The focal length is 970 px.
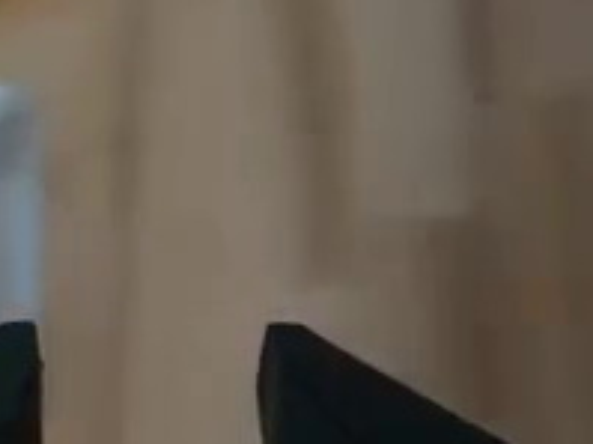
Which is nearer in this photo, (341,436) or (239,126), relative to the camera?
(341,436)

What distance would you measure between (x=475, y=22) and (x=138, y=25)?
0.150 m

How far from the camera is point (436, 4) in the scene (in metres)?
0.442

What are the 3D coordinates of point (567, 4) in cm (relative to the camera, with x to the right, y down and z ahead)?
(10.6, -8.9, 43.2)

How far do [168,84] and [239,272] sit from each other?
0.103 meters

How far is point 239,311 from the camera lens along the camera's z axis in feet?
1.264

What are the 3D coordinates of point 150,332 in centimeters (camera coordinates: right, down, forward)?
(-5.8, 4.4, 38.6)

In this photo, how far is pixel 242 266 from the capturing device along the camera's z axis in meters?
0.394

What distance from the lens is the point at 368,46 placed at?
43.7cm

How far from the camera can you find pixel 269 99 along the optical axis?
431mm

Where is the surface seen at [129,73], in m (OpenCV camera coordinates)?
(-0.078, -0.070, 0.451)

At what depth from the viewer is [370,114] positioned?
420 mm

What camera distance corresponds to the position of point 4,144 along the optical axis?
411 millimetres

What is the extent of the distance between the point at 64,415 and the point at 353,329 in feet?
0.378

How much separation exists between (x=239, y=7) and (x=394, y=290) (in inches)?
6.29

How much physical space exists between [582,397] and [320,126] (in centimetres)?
14.4

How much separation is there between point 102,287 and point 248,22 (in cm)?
14.4

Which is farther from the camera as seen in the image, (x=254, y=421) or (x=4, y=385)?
(x=254, y=421)

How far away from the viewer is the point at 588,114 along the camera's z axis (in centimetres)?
40.6

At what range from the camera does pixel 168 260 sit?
40.0cm
